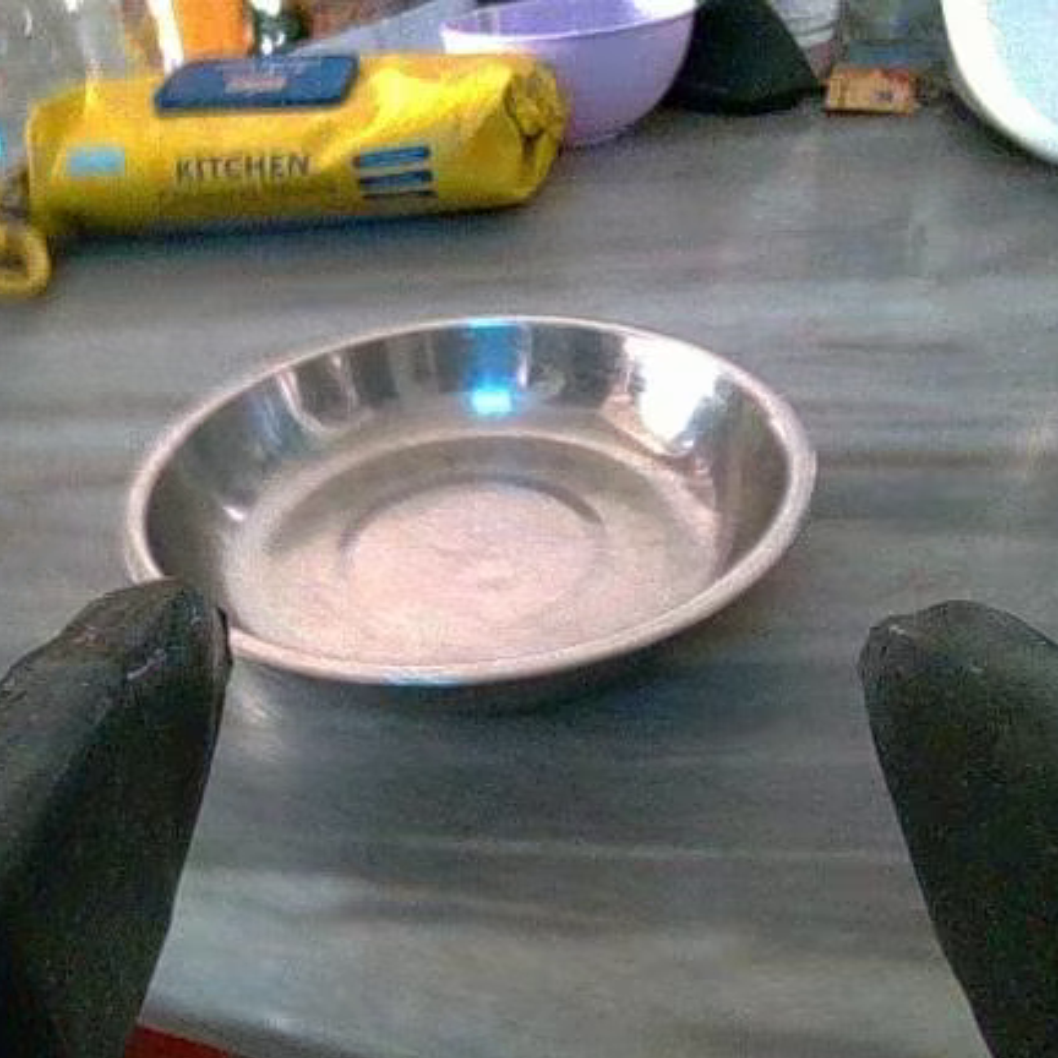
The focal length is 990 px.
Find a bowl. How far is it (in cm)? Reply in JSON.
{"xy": [468, 500], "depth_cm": 26.7}
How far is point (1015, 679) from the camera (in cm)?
8.1
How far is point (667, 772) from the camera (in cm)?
19.8
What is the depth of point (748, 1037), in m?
0.157
